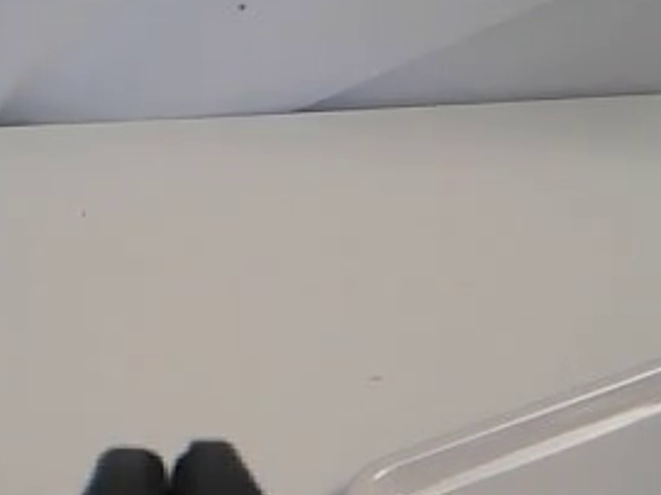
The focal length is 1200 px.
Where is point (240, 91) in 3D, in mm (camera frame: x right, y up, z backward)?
(-54, 94, -720)

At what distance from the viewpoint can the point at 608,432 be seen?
0.459m

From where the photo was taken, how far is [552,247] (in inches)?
22.87

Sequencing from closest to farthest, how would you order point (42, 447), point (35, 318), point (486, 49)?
1. point (42, 447)
2. point (35, 318)
3. point (486, 49)

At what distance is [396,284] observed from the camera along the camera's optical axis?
1.797ft

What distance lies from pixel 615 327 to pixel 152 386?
0.193 metres

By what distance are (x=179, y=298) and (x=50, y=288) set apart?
6.1 centimetres

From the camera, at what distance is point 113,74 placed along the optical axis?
27.51 inches

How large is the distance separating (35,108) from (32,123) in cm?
1.1

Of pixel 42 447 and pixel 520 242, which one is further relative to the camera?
pixel 520 242

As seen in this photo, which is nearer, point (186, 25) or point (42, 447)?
point (42, 447)

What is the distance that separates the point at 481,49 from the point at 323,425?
34.2 cm

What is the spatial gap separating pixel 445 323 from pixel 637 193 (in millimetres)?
165

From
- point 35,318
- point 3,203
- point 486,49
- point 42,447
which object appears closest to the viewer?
point 42,447

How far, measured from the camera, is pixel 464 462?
0.435 metres

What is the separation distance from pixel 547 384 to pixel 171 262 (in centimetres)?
18.3

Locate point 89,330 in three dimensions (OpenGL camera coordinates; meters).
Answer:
(-0.103, -0.036, -0.508)

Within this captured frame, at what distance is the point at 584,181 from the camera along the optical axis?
64.7 centimetres

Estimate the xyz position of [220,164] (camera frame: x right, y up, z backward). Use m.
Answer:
(-0.060, 0.046, -0.662)

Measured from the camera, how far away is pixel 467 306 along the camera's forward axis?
0.531 metres

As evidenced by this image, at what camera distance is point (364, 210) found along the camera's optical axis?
612 millimetres

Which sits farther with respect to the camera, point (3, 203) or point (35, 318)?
point (3, 203)

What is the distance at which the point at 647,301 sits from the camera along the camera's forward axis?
21.22 inches
